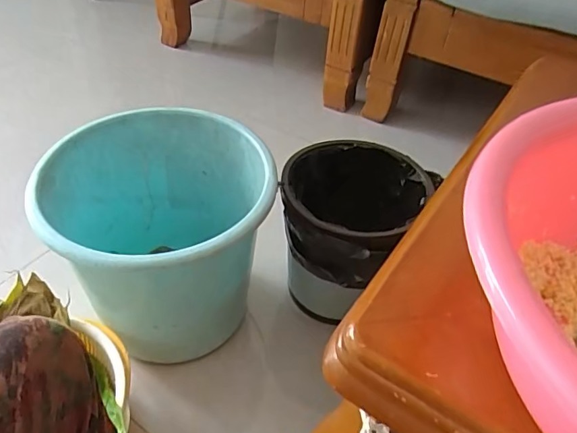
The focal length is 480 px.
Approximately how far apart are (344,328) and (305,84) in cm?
115.1

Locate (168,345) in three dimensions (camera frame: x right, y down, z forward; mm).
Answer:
(-187, 200, 726)

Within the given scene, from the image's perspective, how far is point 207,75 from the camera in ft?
5.29

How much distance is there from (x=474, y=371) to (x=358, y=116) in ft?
3.51

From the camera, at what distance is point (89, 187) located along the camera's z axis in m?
0.77

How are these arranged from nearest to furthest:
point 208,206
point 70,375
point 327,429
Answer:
1. point 70,375
2. point 327,429
3. point 208,206

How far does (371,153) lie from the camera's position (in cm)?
80.7

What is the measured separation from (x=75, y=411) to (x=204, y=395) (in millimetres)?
449

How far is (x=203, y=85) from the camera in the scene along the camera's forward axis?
1.60 meters

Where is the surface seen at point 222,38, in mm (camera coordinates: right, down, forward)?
(-263, -704, 1862)

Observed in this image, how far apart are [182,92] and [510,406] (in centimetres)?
150.5

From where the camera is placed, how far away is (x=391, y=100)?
1262 mm

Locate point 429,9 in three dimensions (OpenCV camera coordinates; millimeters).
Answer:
(296, -437, 1032)

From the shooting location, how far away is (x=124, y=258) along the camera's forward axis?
1.791 feet

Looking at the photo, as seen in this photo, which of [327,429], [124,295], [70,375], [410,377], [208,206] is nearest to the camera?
[410,377]

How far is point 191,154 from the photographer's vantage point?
0.81m

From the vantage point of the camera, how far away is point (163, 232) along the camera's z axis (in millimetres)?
911

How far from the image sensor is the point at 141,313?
671 millimetres

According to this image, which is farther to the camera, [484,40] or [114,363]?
[484,40]

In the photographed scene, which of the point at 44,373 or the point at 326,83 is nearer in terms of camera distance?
the point at 44,373

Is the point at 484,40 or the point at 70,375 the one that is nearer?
the point at 70,375

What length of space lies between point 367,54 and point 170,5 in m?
0.65

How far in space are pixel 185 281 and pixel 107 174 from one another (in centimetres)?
26.9
